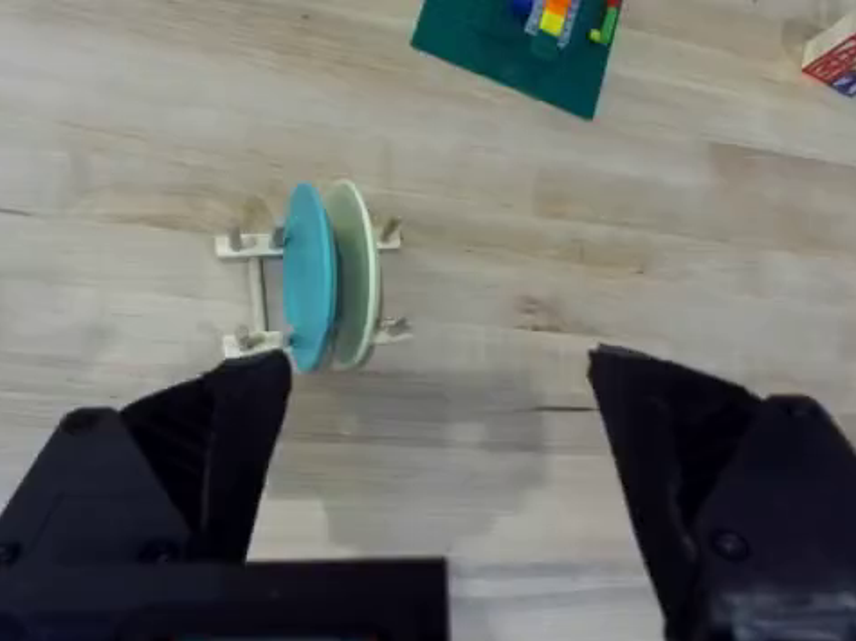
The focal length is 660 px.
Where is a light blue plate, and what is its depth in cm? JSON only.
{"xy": [309, 242], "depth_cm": 38.4}
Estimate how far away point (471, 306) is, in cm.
49.3
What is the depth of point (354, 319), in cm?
38.0
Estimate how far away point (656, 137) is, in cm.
55.8
